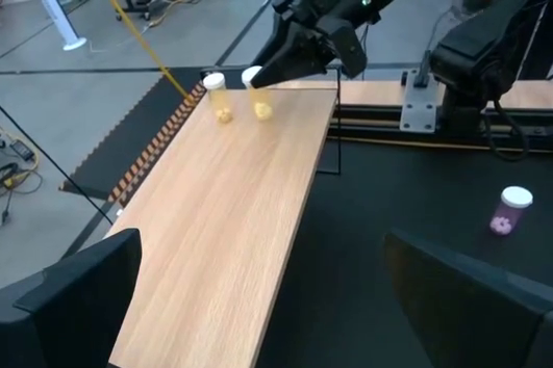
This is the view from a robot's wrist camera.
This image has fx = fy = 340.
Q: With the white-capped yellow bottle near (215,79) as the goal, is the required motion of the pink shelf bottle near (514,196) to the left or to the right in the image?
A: Left
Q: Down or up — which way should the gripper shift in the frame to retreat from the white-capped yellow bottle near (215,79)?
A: Down
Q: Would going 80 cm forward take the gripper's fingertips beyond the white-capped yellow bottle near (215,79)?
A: Yes
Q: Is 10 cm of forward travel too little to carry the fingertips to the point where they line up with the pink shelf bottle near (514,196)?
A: Yes
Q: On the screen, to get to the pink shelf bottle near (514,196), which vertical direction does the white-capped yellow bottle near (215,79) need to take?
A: Down
